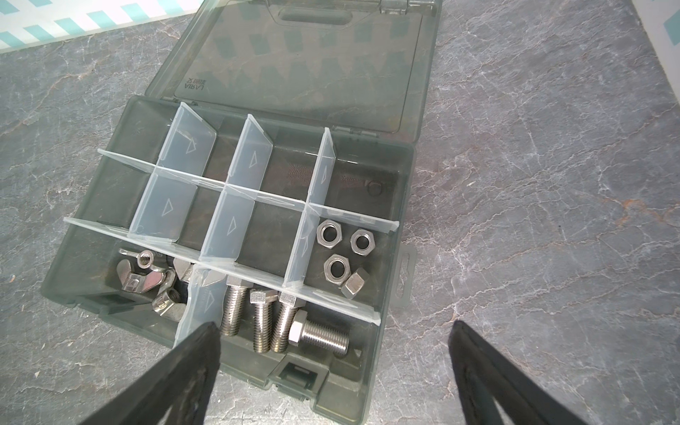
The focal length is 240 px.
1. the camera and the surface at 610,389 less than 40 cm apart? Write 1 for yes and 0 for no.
1
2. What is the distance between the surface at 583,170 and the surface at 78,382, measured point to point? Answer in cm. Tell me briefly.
My estimate is 52.5 cm.
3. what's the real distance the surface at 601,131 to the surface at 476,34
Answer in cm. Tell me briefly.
Estimated: 15.4 cm.
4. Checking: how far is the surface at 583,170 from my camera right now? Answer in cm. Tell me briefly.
Around 21.9 cm.
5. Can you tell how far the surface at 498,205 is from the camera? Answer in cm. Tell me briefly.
I'd say 22.2 cm.
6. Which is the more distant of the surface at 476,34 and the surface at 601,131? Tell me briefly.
I think the surface at 476,34.
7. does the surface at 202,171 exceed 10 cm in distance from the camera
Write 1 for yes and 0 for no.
1
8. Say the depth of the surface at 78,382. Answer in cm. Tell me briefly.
It's about 23.8 cm away.
